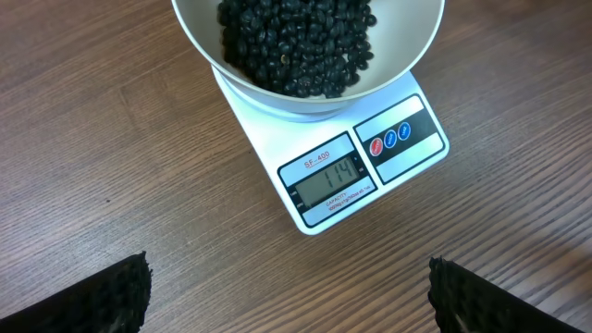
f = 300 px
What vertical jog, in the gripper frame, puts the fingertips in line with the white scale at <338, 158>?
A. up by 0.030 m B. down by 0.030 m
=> B
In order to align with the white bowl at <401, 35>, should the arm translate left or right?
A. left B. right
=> B
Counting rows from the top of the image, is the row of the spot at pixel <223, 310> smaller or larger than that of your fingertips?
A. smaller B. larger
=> B
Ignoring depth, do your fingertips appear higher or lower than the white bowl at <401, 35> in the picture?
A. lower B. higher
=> A
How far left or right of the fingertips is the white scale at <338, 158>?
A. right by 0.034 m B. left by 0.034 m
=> A
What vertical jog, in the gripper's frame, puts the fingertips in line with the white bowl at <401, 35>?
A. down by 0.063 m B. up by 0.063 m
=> B
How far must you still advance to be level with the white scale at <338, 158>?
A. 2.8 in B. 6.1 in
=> B
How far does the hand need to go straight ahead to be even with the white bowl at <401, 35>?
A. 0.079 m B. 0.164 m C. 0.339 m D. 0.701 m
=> B
